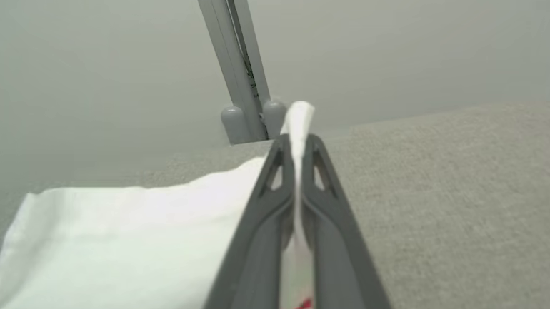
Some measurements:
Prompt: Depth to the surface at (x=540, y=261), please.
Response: 6.3 inches

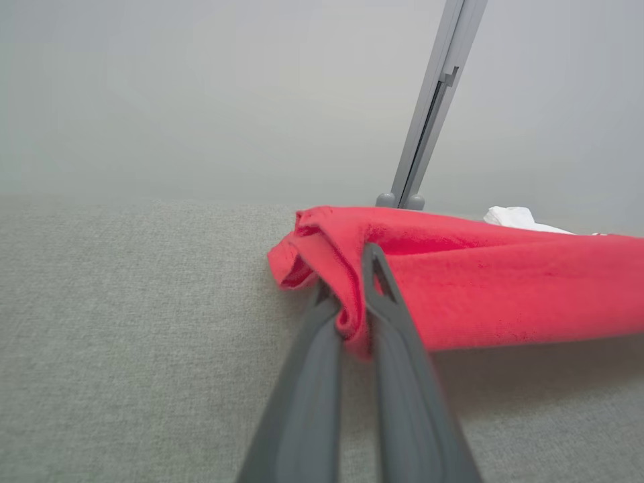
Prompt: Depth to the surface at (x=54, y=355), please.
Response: 7.6 inches

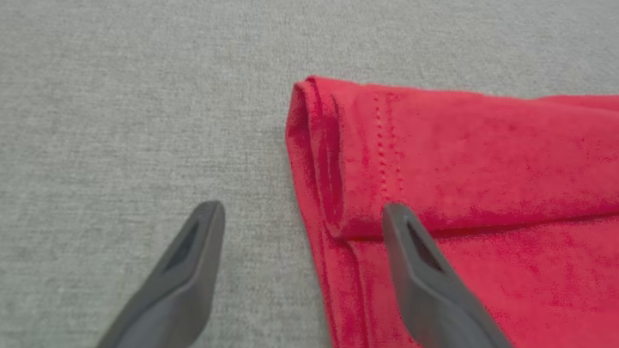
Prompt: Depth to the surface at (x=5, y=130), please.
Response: 5.7 inches

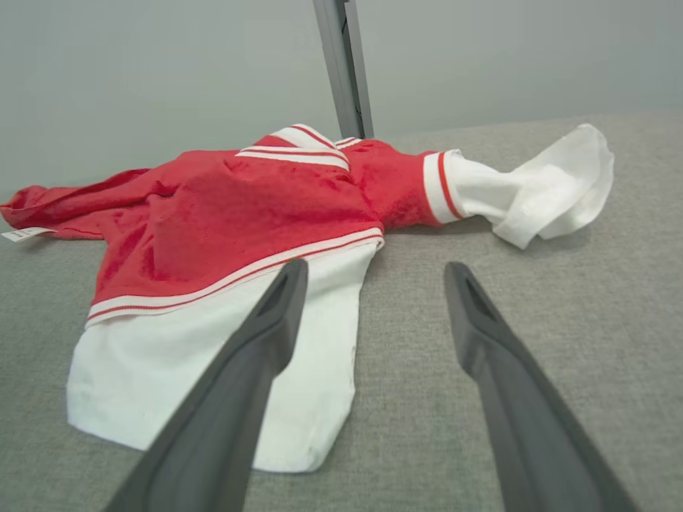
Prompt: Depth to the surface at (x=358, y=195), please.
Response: 8.5 inches

